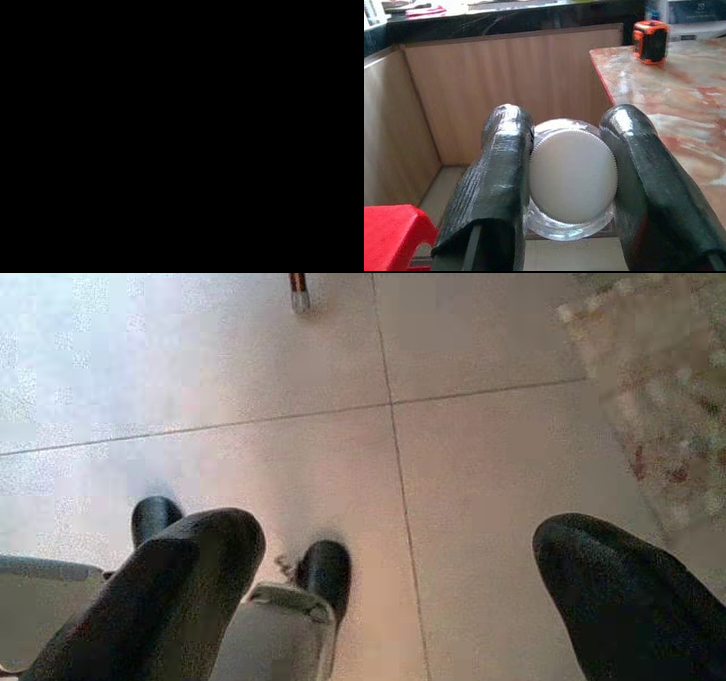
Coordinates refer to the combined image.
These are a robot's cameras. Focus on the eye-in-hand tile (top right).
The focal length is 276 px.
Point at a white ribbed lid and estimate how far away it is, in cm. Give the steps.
Location: (573, 177)
Edges: (573, 130), (573, 223)
Size in pixels = 223 − 130 = 93 px
True size ≈ 2.7 cm
Distance from the camera = focal length × true size ÷ size in pixels = 276 × 2.7 ÷ 93 = 8.0 cm
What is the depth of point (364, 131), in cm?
94.7
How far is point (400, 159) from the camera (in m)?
1.12
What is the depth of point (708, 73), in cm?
57.9
